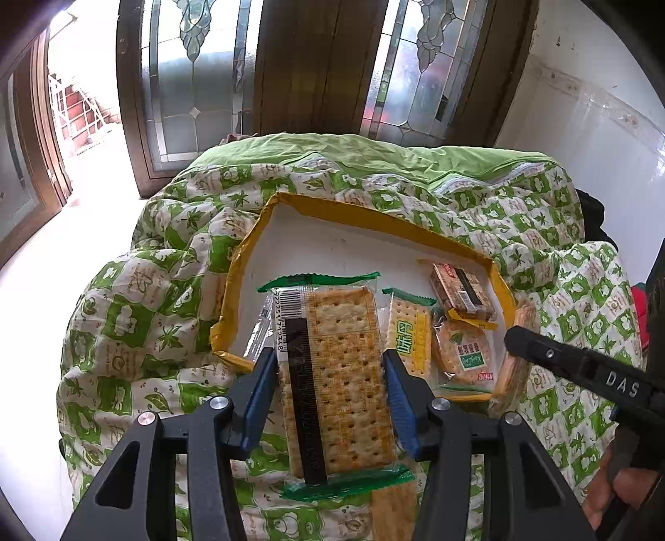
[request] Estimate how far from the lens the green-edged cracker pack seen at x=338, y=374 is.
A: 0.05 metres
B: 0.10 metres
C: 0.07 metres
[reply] B: 0.10 metres
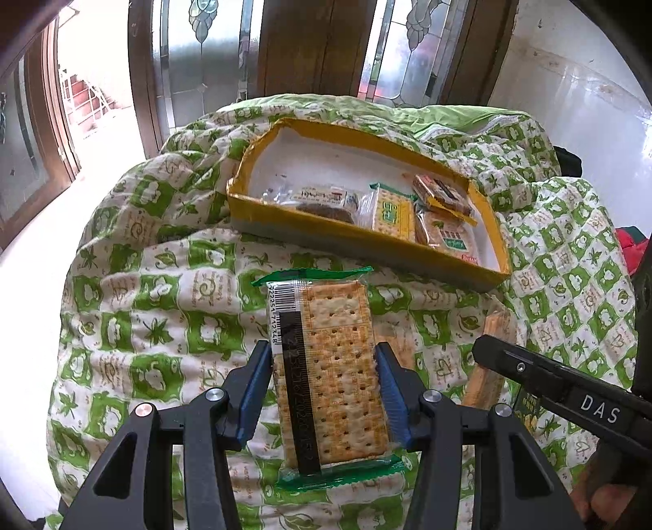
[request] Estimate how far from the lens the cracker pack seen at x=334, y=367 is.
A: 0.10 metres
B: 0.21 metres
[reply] A: 0.10 metres
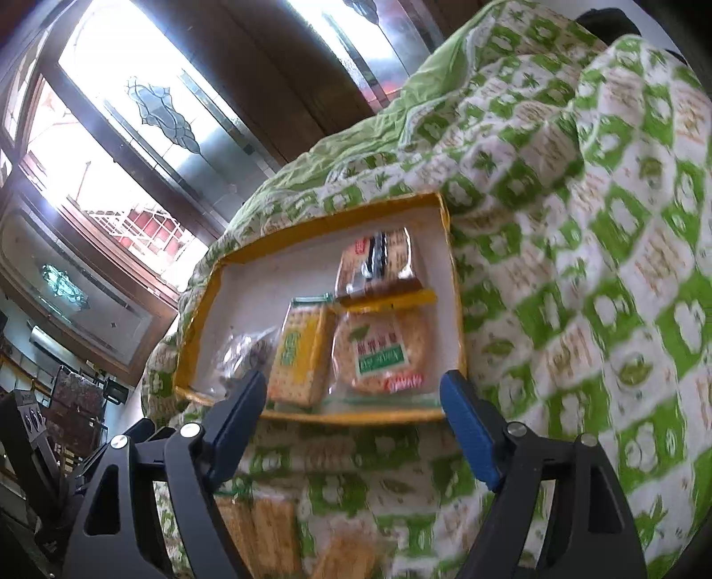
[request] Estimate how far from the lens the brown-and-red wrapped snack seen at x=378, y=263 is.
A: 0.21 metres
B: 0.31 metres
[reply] A: 0.21 metres
